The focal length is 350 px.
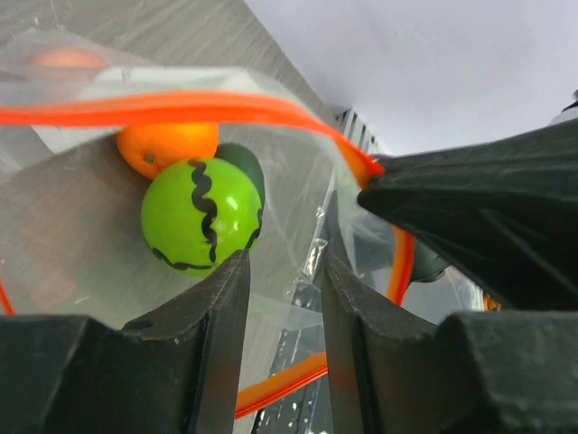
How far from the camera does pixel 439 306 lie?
671 mm

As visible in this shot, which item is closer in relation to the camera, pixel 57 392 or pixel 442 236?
pixel 57 392

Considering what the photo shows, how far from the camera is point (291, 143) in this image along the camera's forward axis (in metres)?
0.48

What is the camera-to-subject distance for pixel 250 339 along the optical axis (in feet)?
1.07

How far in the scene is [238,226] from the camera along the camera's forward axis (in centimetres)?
23.5

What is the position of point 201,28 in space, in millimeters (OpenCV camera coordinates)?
(-103, -223, 414)

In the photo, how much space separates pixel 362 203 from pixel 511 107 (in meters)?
0.60

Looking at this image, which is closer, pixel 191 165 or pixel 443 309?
pixel 191 165

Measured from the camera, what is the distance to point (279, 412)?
32.5 centimetres

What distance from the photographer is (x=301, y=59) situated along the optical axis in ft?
1.99

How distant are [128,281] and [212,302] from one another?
7.90 inches

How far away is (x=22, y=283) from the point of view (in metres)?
0.21

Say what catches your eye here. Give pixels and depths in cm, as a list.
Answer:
- black zigzag (207, 208): 22.7 cm

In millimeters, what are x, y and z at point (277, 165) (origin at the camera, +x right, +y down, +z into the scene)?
(-14, -66, 440)

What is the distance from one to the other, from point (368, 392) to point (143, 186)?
0.27 meters

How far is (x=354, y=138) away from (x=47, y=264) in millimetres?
511

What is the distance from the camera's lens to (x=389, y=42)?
0.55 m

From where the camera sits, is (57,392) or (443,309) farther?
(443,309)
